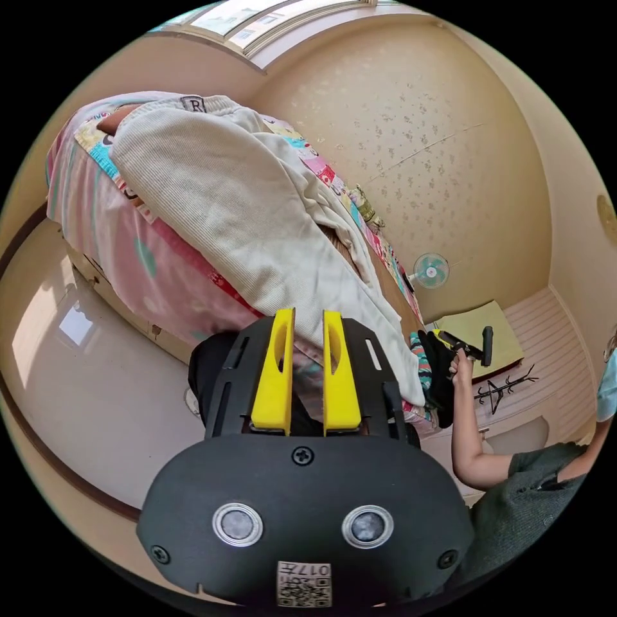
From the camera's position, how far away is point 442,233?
4.621 ft

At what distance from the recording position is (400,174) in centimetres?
116.3

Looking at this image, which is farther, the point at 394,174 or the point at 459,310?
the point at 459,310

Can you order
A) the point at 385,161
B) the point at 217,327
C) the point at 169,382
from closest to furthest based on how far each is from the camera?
the point at 217,327, the point at 169,382, the point at 385,161

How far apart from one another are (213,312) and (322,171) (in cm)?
125.0

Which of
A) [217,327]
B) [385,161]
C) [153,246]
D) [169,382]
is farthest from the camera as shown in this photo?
[385,161]

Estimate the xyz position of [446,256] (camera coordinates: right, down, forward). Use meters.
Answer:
(1.455, -0.617, 1.555)

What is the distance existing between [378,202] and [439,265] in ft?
2.652

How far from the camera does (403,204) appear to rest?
4.417 feet

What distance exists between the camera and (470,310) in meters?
1.865

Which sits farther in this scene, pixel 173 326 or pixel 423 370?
pixel 423 370

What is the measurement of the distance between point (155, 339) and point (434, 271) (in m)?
2.024

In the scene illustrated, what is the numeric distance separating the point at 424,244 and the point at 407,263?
0.278 m

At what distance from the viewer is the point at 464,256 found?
147.3cm

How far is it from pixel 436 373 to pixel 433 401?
0.413 ft

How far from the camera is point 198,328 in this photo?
11.37 inches

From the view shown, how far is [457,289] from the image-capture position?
1.771 meters

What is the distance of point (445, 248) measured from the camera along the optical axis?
150.0 cm

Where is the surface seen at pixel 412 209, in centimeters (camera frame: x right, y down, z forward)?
(94.6, -96.8, 135.5)

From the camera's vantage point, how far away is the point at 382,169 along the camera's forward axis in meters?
1.174

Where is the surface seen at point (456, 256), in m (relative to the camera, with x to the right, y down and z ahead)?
(1.577, -0.621, 1.512)

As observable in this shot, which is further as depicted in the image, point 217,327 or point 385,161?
point 385,161

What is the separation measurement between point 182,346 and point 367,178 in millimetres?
1756
